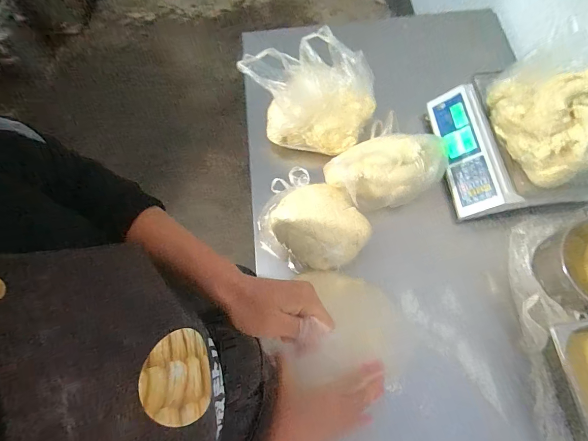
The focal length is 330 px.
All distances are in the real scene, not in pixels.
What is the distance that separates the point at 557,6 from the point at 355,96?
1524mm

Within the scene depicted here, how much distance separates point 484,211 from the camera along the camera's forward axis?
0.726 m

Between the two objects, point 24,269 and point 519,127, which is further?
point 519,127

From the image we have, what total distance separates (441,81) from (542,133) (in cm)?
62.6

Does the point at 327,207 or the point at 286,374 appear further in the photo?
the point at 327,207

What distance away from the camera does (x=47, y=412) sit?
0.187 meters

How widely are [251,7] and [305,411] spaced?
2705 mm

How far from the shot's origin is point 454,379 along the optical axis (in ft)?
2.130

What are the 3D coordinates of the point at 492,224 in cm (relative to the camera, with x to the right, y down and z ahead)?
(47.3, 0.9, 75.9)

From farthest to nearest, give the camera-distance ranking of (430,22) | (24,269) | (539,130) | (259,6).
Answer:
(259,6) → (430,22) → (539,130) → (24,269)

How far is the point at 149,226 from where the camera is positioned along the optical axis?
0.395m

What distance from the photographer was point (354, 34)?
114.1 cm

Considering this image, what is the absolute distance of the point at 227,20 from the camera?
2513 millimetres

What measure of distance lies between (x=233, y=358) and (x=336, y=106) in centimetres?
60.0

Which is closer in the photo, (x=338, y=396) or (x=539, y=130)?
(x=338, y=396)

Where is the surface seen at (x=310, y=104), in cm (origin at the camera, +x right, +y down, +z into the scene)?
(4.1, -27.3, 77.5)

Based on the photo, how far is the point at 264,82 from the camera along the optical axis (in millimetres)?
771

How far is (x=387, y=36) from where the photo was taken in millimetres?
1119

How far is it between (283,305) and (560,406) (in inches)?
25.81

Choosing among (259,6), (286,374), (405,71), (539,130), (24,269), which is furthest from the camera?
(259,6)

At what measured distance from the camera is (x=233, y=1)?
8.112 ft

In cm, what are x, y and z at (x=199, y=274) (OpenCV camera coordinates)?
(-10.5, 6.1, 38.1)

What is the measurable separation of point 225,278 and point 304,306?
0.310 feet
